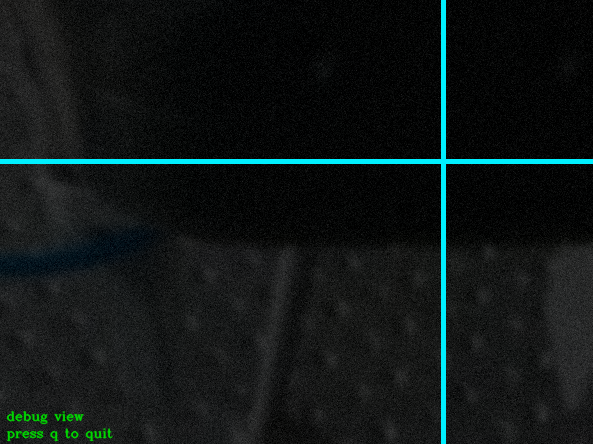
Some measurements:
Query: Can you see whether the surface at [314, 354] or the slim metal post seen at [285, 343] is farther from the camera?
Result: Of the two, the surface at [314, 354] and the slim metal post seen at [285, 343], the farther is the surface at [314, 354].
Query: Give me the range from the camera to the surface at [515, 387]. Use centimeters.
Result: From where the picture was taken, the surface at [515, 387] is about 30.4 centimeters away.
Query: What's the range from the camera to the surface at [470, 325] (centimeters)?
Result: Relative to the camera, the surface at [470, 325] sits at a depth of 32.0 centimeters.
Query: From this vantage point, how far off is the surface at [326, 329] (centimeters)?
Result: The surface at [326, 329] lies at roughly 31.1 centimeters from the camera.
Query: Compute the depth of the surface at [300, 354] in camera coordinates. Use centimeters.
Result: The camera depth at the surface at [300, 354] is 30.3 centimeters.
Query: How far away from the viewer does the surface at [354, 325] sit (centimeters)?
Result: From where the picture was taken, the surface at [354, 325] is about 31.4 centimeters away.
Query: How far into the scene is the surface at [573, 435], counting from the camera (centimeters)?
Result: The surface at [573, 435] is at a depth of 29.5 centimeters.
